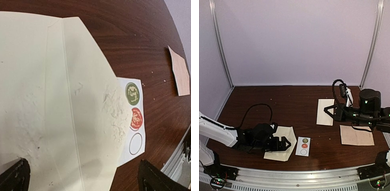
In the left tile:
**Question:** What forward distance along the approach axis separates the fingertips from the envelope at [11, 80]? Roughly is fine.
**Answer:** 0.03 m

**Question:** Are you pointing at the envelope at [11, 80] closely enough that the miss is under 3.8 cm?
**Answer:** No

